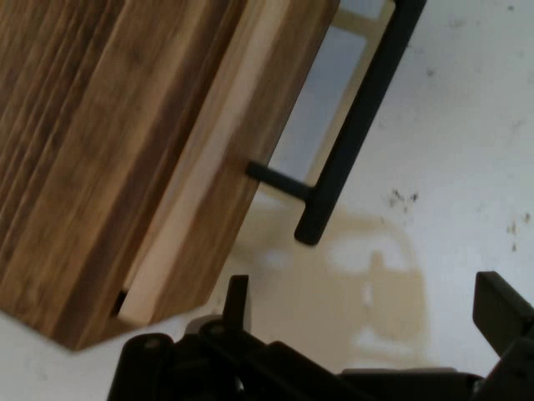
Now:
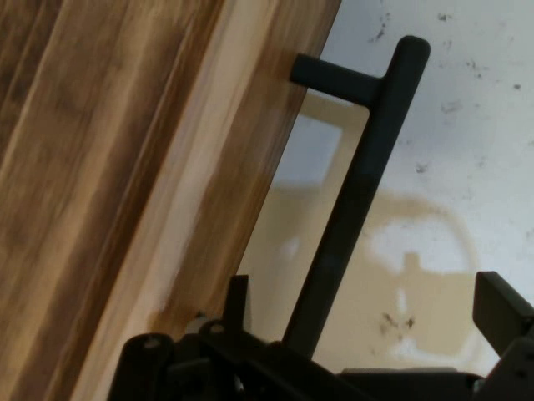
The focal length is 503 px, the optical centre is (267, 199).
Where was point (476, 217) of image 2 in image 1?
[473, 113]
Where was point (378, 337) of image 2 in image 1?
[387, 209]
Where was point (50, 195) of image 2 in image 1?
[162, 28]
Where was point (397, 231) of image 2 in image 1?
[408, 124]
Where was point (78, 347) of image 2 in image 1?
[176, 145]
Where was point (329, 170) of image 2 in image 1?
[354, 73]
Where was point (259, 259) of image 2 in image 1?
[291, 146]
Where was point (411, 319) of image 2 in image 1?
[415, 195]
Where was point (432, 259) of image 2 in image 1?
[435, 147]
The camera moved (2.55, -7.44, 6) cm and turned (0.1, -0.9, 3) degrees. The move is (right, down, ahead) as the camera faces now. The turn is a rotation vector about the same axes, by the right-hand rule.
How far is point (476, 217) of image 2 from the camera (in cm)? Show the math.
In image 1: (473, 113)
Lens distortion: small
With the camera's turn undone = (473, 113) rotated by (-0.1, 0.9, -3) degrees = (477, 102)
Disparity in y = 102 - 217 = -115 px
Pixels from centre = 102 - 199 = -97 px
Depth = (focal length * move down - pixels from centre * move ahead) / disparity = (503 * (-7.44) - (-97) * 6) / (-115) = (-3742.32 - (-582)) / (-115) = -3160.32 / (-115) = 27.5 cm
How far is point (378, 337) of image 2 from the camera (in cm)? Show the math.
In image 1: (387, 209)
Lens distortion: small
With the camera's turn undone = (387, 209) rotated by (-0.1, 0.9, -3) degrees = (396, 203)
Disparity in y = 203 - 337 = -134 px
Pixels from centre = 203 - 199 = 4 px
Depth = (focal length * move down - pixels from centre * move ahead) / disparity = (503 * (-7.44) - 4 * 6) / (-134) = (-3742.32 - 24) / (-134) = -3766.32 / (-134) = 28.1 cm
